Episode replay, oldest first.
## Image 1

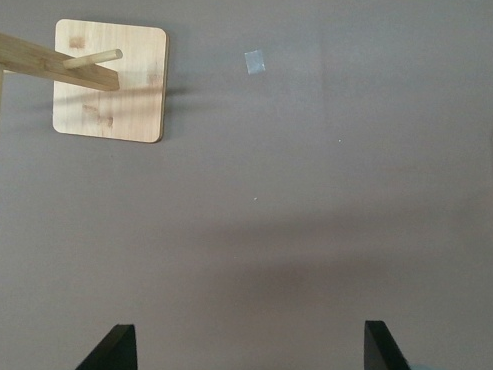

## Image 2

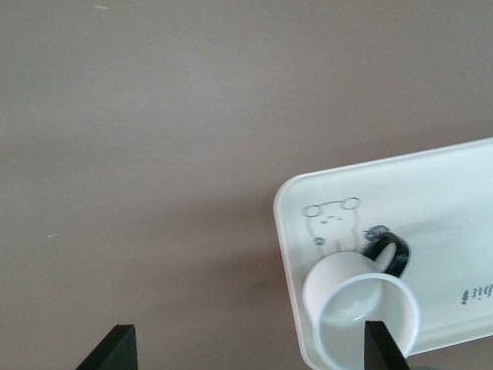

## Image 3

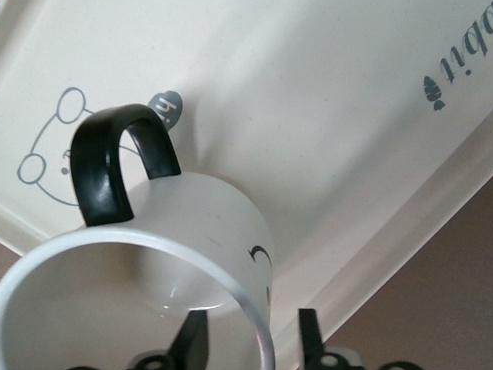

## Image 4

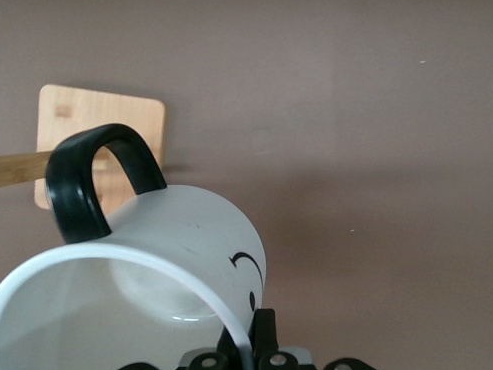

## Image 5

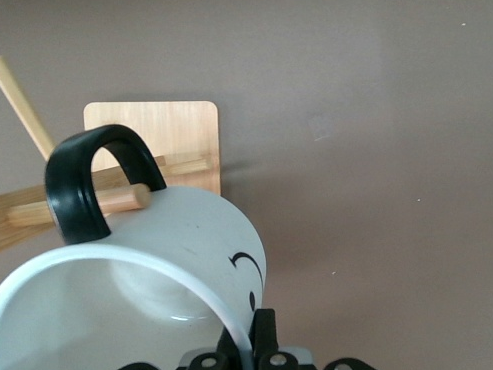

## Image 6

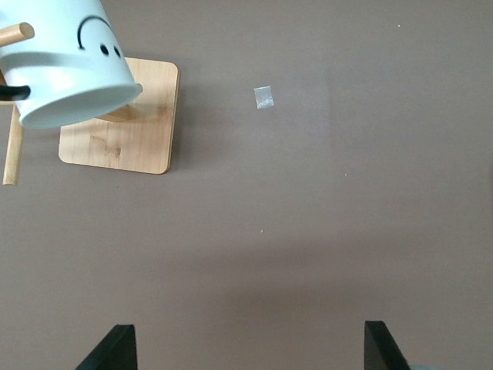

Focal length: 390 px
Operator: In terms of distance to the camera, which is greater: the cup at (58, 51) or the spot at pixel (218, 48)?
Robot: My answer is the spot at pixel (218, 48).
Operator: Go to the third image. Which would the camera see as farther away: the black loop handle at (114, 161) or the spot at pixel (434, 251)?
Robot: The spot at pixel (434, 251) sits farther back.
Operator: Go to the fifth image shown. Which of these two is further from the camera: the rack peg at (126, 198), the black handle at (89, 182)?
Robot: The rack peg is further.
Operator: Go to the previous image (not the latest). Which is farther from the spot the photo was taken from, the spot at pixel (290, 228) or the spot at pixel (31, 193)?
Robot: The spot at pixel (290, 228) is the farther one.
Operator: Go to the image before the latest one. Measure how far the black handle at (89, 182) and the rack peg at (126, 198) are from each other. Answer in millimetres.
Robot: Looks like 30 mm.
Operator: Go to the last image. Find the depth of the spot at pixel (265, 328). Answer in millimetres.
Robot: About 571 mm.
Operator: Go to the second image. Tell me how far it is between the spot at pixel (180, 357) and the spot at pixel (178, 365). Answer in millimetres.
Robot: It comes to 9 mm.
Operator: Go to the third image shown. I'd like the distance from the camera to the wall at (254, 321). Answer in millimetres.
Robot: 122 mm from the camera.
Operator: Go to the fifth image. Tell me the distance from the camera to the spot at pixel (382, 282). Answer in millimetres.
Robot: The depth is 503 mm.
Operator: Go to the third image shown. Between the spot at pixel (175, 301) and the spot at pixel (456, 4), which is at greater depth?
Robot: Probably the spot at pixel (175, 301).
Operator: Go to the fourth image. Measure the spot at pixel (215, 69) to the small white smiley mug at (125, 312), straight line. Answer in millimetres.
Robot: Straight line: 347 mm.
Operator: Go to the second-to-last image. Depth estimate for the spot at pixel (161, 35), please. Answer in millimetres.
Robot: Somewhere near 471 mm.
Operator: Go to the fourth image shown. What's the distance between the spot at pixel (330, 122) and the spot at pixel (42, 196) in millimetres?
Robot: They're about 388 mm apart.
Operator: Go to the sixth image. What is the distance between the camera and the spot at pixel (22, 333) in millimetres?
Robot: Depth: 609 mm.
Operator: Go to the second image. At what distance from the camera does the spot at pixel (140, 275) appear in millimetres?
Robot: 403 mm from the camera.
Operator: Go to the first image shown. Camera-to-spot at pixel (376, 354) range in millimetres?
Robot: Somewhere near 128 mm.
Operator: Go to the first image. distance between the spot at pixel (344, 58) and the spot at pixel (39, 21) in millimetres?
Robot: 439 mm
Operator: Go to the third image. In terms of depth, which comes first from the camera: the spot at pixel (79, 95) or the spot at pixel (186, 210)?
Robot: The spot at pixel (186, 210) is nearer.
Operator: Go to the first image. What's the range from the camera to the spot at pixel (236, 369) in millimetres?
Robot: 603 mm.
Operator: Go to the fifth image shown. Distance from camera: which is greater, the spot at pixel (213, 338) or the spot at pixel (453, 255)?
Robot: The spot at pixel (453, 255) is deeper.
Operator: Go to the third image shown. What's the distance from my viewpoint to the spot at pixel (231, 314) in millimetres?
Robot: Roughly 204 mm from the viewpoint.
